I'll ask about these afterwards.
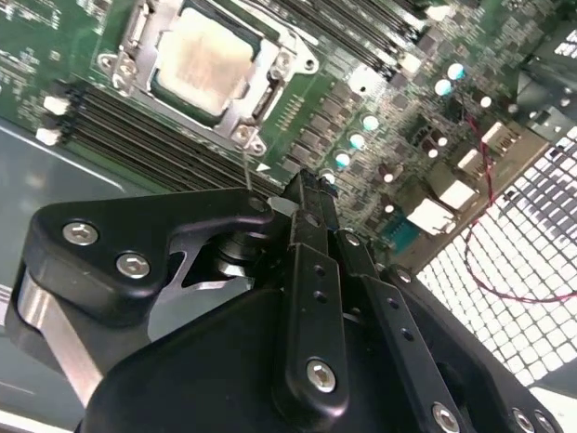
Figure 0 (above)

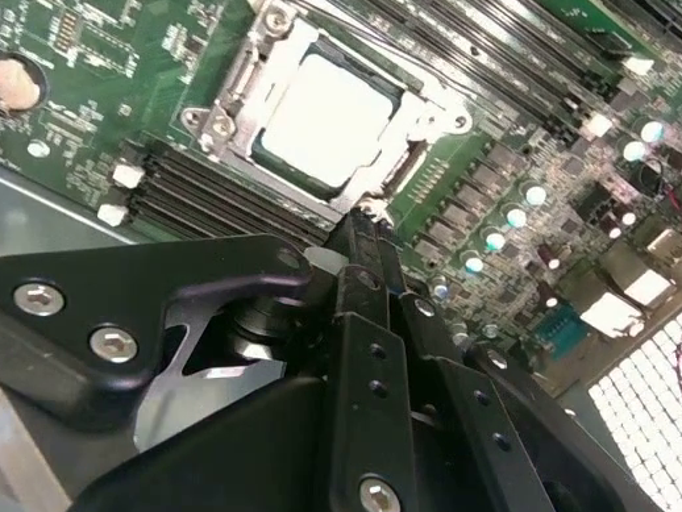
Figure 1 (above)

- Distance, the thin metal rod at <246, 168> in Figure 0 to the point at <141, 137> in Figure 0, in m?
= 0.064
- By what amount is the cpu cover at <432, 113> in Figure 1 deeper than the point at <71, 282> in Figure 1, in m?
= 0.134
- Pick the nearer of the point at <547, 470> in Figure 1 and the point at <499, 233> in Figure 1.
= point at <547, 470> in Figure 1
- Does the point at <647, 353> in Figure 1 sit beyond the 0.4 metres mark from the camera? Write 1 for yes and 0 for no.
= 0
